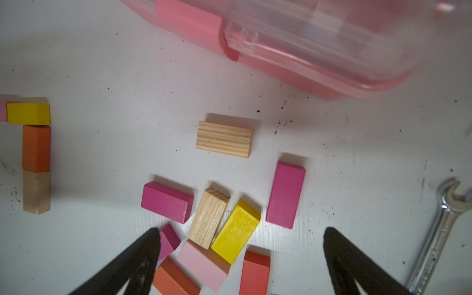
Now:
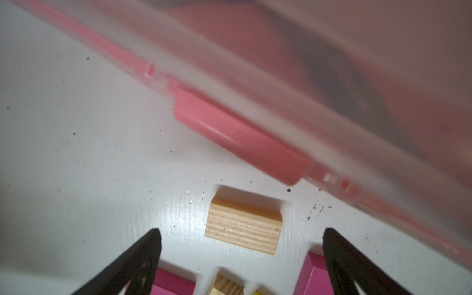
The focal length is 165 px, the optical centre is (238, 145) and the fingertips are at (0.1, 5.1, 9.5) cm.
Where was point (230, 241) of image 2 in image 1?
[214, 150]
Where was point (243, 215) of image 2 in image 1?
[222, 127]
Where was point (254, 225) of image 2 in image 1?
[230, 134]
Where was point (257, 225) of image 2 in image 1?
[233, 134]
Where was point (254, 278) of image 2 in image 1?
[237, 187]
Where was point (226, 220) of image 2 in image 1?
[210, 133]
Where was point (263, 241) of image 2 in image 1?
[239, 146]
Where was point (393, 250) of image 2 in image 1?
[347, 153]
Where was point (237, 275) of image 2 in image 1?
[224, 187]
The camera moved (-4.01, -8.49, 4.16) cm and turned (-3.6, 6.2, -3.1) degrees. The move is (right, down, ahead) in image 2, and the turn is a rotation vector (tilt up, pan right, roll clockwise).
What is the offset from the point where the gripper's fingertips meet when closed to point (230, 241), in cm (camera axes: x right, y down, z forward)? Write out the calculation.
Match in image 1: (214, 150)
Lens distortion: small
With the camera's turn undone = (214, 150) rotated by (3.6, -6.2, 3.1) degrees = (195, 138)
Parallax in y = 138 - 241 = -103 px
Pixels from centre = 138 - 145 = -7 px
Depth = (focal length · move down - pixels from centre · move ahead) / parallax = (165 · (-8.49) - (-7) · 4.16) / (-103) = (-1400.85 - (-29.12)) / (-103) = -1371.73 / (-103) = 13.3 cm
Right of the camera ≈ -0.7 cm
Down from the camera ≈ 7.2 cm
Offset = (right, down, depth) - fingertips = (-0.7, 7.2, 13.3) - (0.1, 5.1, 9.5) = (-0.8, 2.1, 3.8) cm
Is that point where the fingertips would close? no
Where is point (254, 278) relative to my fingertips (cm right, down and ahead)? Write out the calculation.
Match in image 1: (237, 187)
Lens distortion: small
With the camera's turn undone = (237, 187) rotated by (3.6, -6.2, 3.1) degrees = (217, 176)
Parallax in y = 176 - 278 = -102 px
Pixels from centre = 176 - 145 = 31 px
Depth = (focal length · move down - pixels from centre · move ahead) / parallax = (165 · (-8.49) - 31 · 4.16) / (-102) = (-1400.85 - 128.96) / (-102) = -1529.81 / (-102) = 15.0 cm
Right of the camera ≈ 1.4 cm
Down from the camera ≈ 11.3 cm
Offset = (right, down, depth) - fingertips = (1.4, 11.3, 15.0) - (0.1, 5.1, 9.5) = (1.3, 6.2, 5.5) cm
Is that point where the fingertips would close? no
